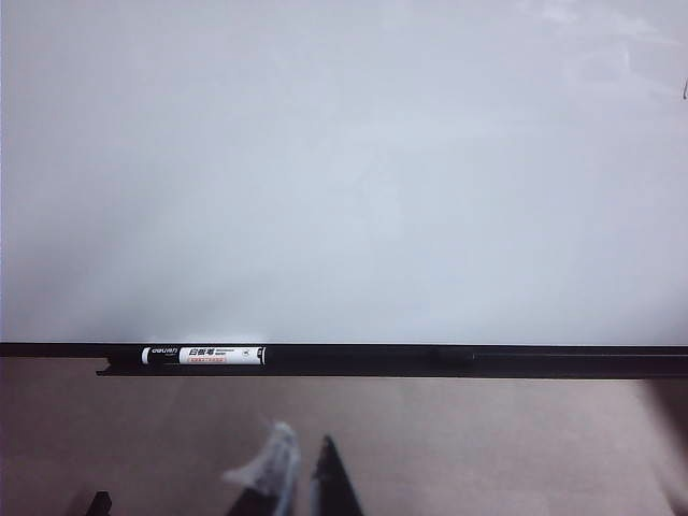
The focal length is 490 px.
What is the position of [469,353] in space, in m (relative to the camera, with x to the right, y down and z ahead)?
(0.105, 0.085, 0.441)

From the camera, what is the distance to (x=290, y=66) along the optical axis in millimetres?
350

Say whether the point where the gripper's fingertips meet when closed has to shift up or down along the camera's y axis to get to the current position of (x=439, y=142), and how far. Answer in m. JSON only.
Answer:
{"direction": "up", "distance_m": 0.124}

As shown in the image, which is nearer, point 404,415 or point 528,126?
point 528,126

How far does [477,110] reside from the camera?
34.6 cm

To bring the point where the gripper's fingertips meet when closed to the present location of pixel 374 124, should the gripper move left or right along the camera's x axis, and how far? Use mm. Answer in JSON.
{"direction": "right", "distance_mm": 25}

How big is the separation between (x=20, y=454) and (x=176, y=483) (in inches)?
14.68

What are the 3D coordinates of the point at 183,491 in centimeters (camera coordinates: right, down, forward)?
(-35.6, 48.8, 102.9)

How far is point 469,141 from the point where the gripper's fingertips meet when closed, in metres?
0.304

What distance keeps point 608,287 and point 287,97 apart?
0.303 meters

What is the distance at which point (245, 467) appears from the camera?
3.553ft

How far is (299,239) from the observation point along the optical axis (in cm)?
40.5

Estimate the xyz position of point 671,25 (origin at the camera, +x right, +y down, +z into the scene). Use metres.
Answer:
(0.202, -0.149, 0.309)

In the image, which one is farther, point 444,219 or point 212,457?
point 212,457

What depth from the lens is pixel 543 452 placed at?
116.8 centimetres

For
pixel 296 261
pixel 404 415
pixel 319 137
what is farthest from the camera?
pixel 404 415

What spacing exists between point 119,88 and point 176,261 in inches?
5.59

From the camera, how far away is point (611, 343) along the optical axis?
441mm

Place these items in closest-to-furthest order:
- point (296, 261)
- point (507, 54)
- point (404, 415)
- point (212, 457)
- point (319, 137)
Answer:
point (507, 54), point (319, 137), point (296, 261), point (212, 457), point (404, 415)

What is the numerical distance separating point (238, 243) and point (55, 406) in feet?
3.605

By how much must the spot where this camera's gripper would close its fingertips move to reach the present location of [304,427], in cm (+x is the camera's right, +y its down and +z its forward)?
(-11.3, 38.8, 114.2)

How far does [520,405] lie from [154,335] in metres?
1.096

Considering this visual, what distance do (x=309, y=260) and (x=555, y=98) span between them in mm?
222

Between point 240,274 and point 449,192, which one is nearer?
point 449,192

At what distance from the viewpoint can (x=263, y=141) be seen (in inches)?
14.66

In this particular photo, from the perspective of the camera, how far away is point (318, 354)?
1.437ft

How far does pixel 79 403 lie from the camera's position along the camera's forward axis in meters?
1.231
